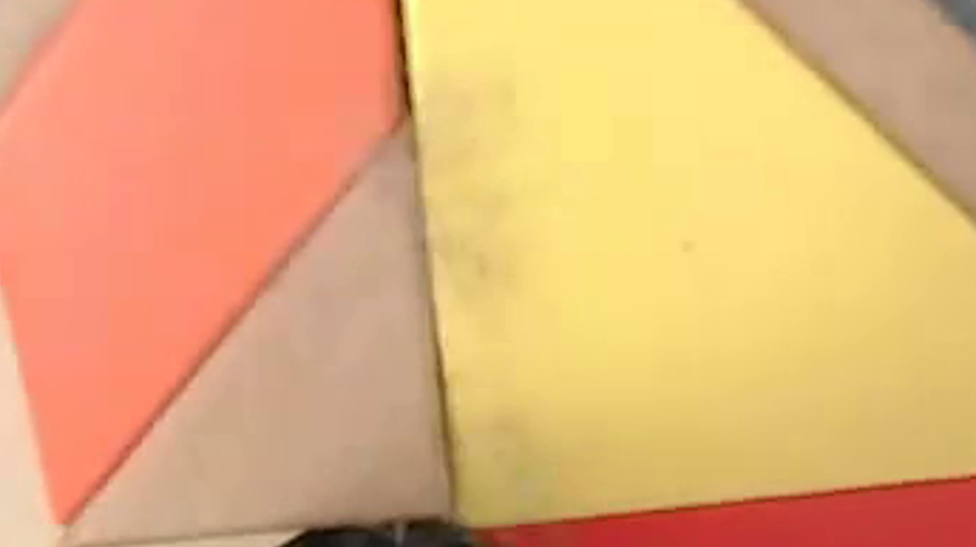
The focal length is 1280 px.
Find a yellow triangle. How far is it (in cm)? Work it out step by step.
Pixel: (707, 293)
Endpoints: (449, 414), (791, 54)
Size in pixels = sqrt((791 - 449)^2 + (414 - 54)^2) = 497 px
Physical size: about 4.3 cm
Depth = focal length * physical size / size in pixels = 1280 * 4.3 / 497 = 11.1 cm
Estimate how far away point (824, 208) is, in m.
0.110
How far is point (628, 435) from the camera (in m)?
0.116
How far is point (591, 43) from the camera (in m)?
0.105
